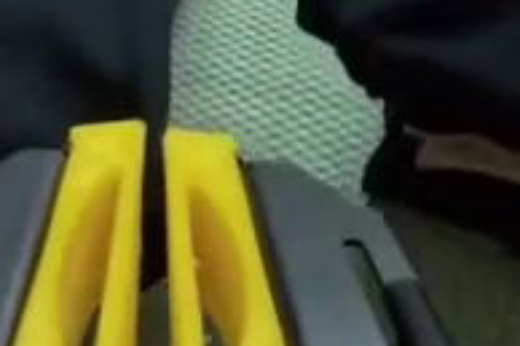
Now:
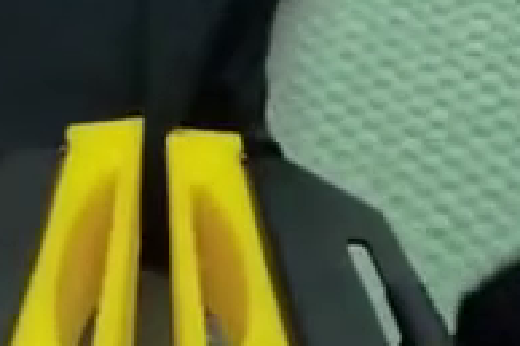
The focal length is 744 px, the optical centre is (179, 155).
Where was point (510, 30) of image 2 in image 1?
out of view
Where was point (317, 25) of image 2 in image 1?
out of view
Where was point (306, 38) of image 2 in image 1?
out of view
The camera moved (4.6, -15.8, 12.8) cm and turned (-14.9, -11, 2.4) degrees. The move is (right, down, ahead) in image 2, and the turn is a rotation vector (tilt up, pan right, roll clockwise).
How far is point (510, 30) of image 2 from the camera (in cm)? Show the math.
Match in image 1: out of view, so can't triangulate
Estimated depth: about 21.1 cm
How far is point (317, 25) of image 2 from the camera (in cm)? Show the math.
Match in image 1: out of view, so can't triangulate
Estimated depth: about 23.0 cm
